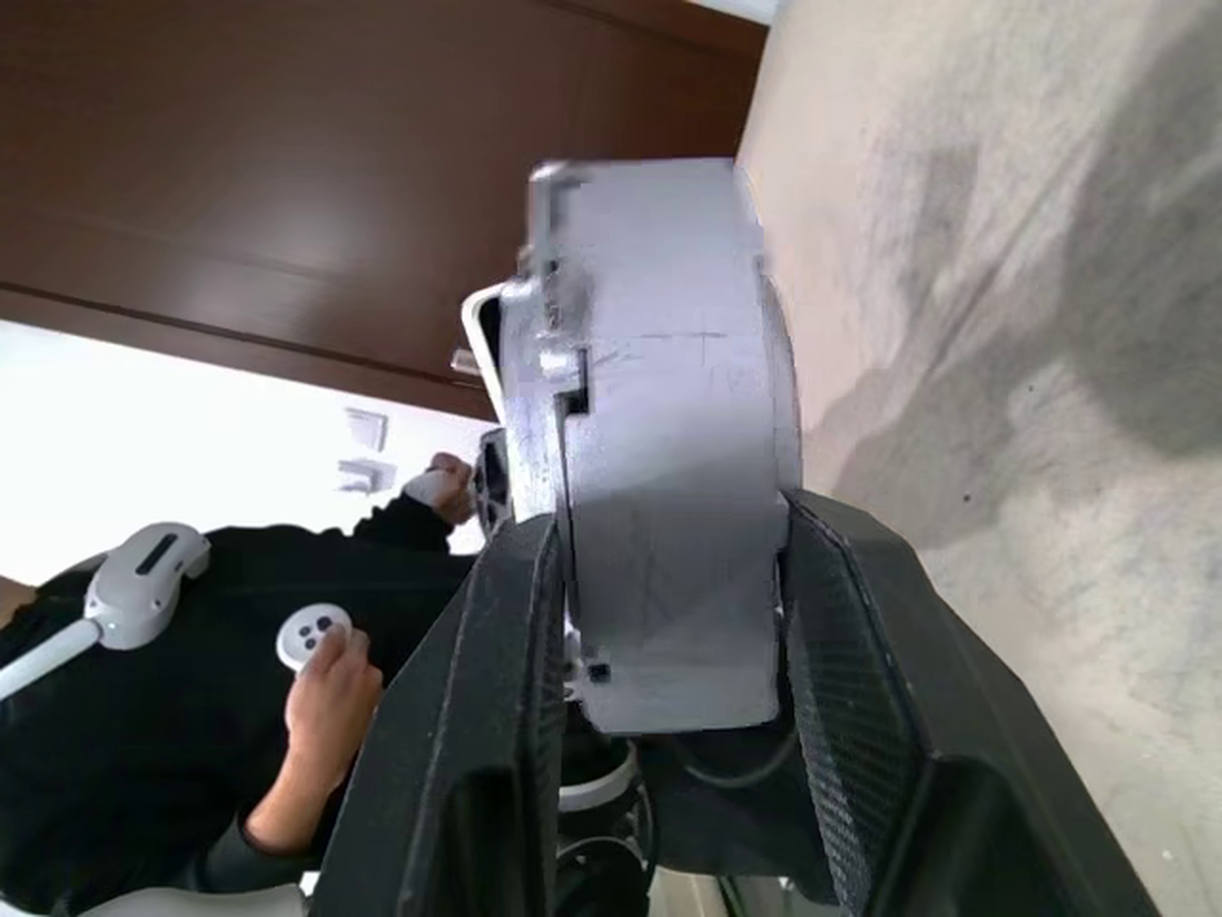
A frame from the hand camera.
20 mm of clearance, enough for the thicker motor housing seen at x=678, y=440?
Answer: nope
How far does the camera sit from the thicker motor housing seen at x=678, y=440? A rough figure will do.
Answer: It's about 4 in away.
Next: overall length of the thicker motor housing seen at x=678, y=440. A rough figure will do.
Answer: I'd guess 3 in.
